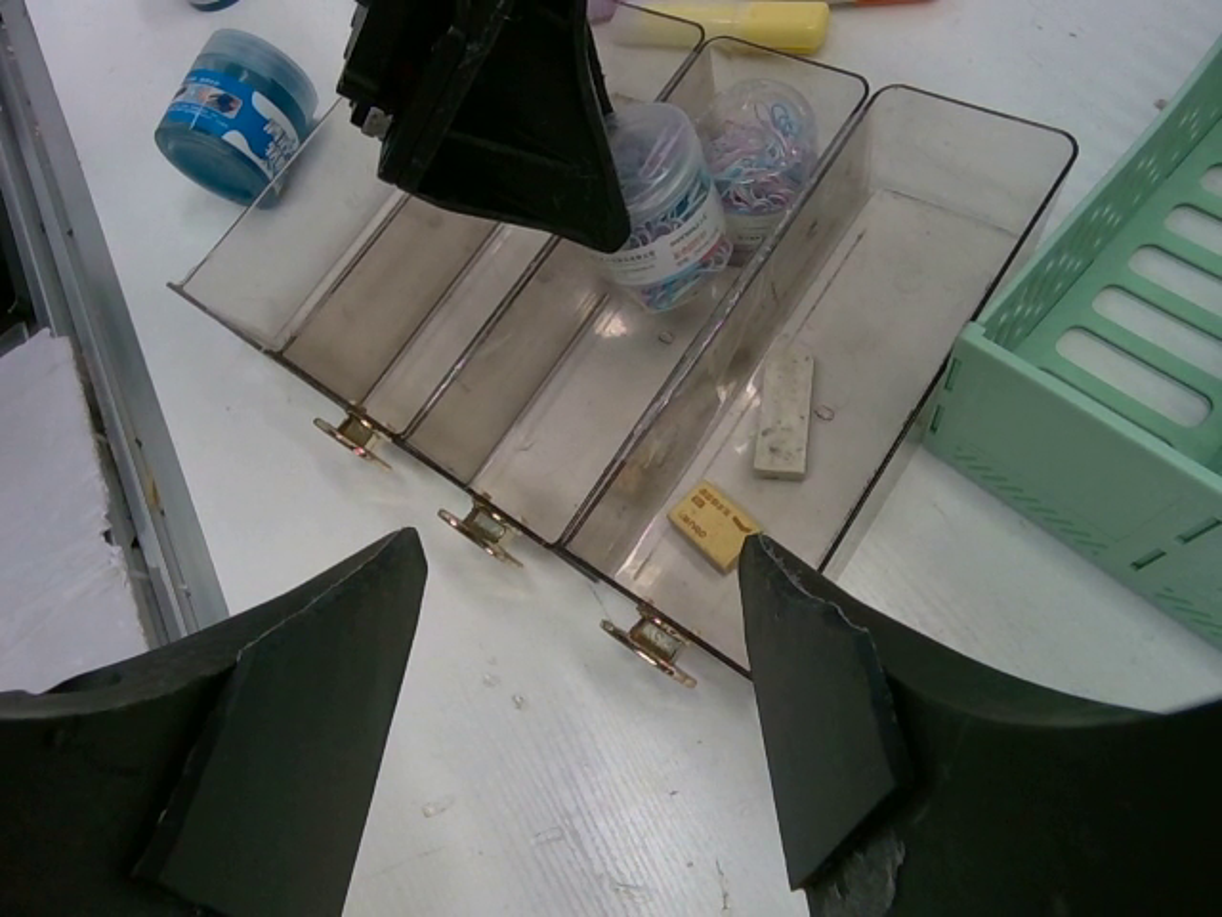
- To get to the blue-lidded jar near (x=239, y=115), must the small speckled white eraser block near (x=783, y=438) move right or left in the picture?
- Left
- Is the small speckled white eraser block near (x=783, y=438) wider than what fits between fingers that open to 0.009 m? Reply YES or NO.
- YES
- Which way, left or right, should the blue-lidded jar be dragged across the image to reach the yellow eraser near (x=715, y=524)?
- Right
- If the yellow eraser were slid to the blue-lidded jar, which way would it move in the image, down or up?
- Up
